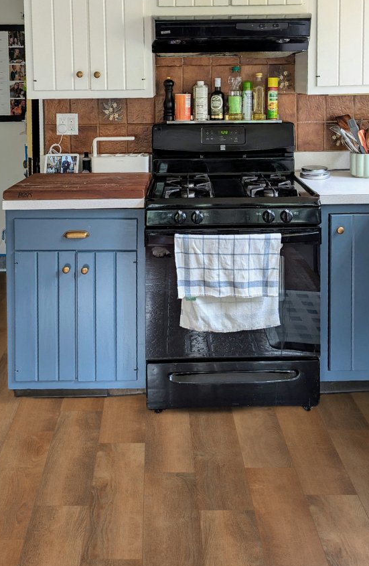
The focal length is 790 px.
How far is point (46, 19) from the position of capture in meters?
3.50

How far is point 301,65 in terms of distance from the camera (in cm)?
369

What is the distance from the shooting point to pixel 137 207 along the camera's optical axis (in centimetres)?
319

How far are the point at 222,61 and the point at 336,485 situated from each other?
2.13 meters

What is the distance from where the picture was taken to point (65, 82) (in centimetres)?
357

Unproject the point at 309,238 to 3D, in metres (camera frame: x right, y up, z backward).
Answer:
(0.49, 0.18, -3.13)

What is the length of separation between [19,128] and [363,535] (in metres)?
4.15

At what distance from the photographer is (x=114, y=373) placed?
338 centimetres

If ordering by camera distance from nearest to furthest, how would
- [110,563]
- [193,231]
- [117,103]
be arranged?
[110,563], [193,231], [117,103]

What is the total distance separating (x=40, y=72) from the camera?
355cm

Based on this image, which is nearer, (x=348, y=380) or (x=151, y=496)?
(x=151, y=496)

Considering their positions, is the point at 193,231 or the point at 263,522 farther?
the point at 193,231

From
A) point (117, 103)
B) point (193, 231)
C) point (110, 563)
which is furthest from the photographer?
point (117, 103)

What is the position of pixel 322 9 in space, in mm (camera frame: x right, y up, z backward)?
(617, 1221, -3521)

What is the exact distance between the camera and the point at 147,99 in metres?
3.86

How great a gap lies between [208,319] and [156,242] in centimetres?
37

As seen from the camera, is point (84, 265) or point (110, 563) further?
point (84, 265)

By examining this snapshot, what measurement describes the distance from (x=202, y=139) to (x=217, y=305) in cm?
100

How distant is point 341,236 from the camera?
324 centimetres

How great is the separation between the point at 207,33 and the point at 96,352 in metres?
1.46

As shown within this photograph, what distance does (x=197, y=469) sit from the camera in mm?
2792

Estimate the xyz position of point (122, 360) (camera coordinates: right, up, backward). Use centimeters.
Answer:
(-26, -33, -336)

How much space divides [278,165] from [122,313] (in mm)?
1117
